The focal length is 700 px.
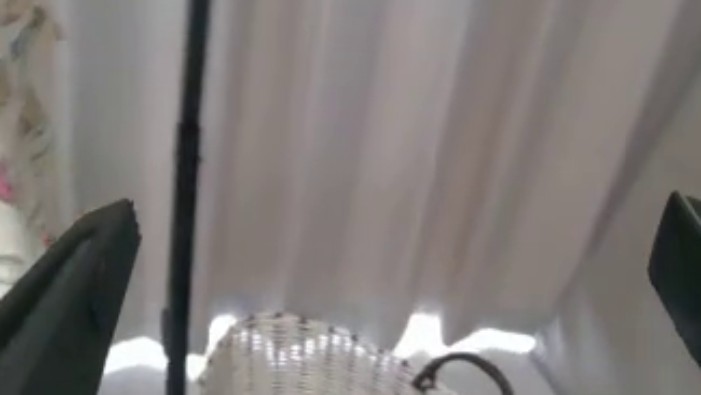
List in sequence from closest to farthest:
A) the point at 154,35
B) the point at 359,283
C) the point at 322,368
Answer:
the point at 322,368 → the point at 154,35 → the point at 359,283

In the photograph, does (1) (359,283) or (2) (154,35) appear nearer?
(2) (154,35)

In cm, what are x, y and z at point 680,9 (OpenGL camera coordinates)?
(58.1, 33.1, -124.8)

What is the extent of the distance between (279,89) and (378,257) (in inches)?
17.74

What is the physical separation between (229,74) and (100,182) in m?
0.33

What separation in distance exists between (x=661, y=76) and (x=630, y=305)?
45.1 cm

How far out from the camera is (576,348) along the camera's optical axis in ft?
5.05

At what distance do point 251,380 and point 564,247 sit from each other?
0.93 meters

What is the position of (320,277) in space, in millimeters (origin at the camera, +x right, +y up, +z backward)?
(-67, -171, -1490)

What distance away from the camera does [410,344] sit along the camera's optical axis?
1626 mm

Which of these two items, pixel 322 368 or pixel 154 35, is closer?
pixel 322 368

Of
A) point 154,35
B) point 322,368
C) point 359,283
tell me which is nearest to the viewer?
point 322,368

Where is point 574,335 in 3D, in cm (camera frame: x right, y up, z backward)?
(50.0, -30.9, -155.3)

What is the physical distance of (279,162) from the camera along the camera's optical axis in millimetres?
1304

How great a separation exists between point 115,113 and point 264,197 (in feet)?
1.02

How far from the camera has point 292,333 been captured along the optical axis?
2.838 ft

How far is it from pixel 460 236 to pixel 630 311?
373 mm

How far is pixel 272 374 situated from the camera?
0.86 metres

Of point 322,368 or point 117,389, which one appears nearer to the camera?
point 322,368

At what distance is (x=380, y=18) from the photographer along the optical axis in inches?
46.13

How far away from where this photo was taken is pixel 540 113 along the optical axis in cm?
133.3

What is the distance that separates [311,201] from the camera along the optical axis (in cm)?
137.0

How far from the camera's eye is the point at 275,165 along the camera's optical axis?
1.31 m
